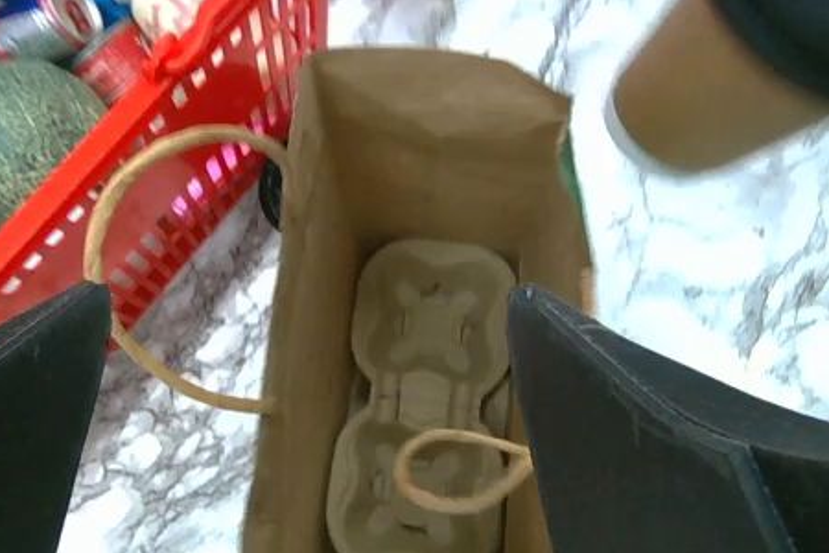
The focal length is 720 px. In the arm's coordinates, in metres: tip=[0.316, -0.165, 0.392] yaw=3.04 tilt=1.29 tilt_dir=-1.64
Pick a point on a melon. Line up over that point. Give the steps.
Melon: at (2, 124)
Where the gripper would land: (390, 452)
Gap right in the picture ≈ -0.216 m
Gap up in the picture ≈ 0.173 m
Picture right, in the arm's axes = (cos(yaw), sin(yaw)) = (cos(3.04), sin(3.04)) = (-0.995, 0.101)
Picture up, in the arm's axes = (-sin(yaw), cos(yaw)) = (-0.101, -0.995)
Move = gap right * picture right + gap up * picture up = -0.216 * (-0.995, 0.101) + 0.173 * (-0.101, -0.995) = (0.197, -0.194) m
Goal = tip + move = (0.316, -0.165) + (0.197, -0.194) = (0.513, -0.359) m
Distance to move = sqrt(0.197^2 + (-0.194)^2) = 0.276 m
Lined up already (within 0.02 m)? 0.276 >= 0.02, so no
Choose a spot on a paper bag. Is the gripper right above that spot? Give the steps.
Paper bag: at (415, 142)
Where the gripper would land: (390, 452)
Gap right in the picture ≈ 0.025 m
Gap up in the picture ≈ 0.123 m
Picture right, in the arm's axes = (cos(yaw), sin(yaw)) = (cos(3.04), sin(3.04)) = (-0.995, 0.101)
Picture up, in the arm's axes = (-sin(yaw), cos(yaw)) = (-0.101, -0.995)
Move = gap right * picture right + gap up * picture up = 0.025 * (-0.995, 0.101) + 0.123 * (-0.101, -0.995) = (-0.037, -0.120) m
Goal = tip + move = (0.316, -0.165) + (-0.037, -0.120) = (0.279, -0.285) m
Distance to move = sqrt((-0.037)^2 + (-0.120)^2) = 0.126 m
Lined up (within 0.02 m)? 0.126 >= 0.02, so no
